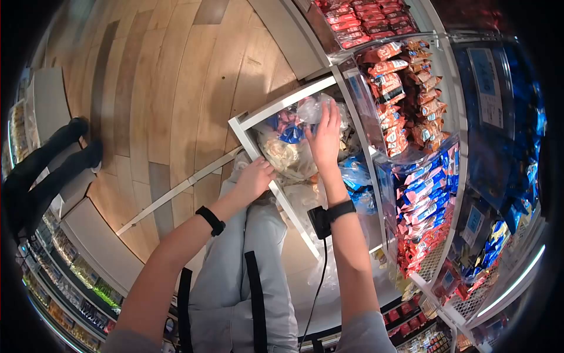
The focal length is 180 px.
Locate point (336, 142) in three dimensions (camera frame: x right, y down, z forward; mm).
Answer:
(131, -78, 381)

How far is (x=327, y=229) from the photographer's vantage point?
35.0 centimetres

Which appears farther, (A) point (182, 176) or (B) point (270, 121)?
(A) point (182, 176)

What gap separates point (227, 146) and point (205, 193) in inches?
11.41

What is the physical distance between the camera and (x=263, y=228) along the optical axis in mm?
516

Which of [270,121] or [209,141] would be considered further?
[209,141]

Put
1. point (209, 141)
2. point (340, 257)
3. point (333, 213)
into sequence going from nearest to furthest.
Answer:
point (340, 257) < point (333, 213) < point (209, 141)

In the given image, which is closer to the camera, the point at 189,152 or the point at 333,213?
the point at 333,213

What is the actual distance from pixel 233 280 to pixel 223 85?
777mm

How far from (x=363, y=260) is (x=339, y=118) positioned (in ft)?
1.012

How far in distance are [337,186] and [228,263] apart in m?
0.338

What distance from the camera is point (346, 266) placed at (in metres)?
0.277

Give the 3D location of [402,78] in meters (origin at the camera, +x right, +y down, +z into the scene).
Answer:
(0.249, -0.196, 0.253)

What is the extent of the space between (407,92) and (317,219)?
327 mm

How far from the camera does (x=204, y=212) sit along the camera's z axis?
32.9cm

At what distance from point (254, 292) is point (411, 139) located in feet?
1.771

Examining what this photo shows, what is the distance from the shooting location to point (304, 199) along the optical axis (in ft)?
2.216

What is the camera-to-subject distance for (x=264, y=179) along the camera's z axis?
44.0 centimetres

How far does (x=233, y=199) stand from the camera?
0.406 meters

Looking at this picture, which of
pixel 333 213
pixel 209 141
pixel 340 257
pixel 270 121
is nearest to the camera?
pixel 340 257

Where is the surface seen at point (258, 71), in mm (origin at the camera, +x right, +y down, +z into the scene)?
(-87, -481, 716)

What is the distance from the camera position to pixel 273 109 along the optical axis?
0.416m

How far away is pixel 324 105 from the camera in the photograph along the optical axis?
38.1cm
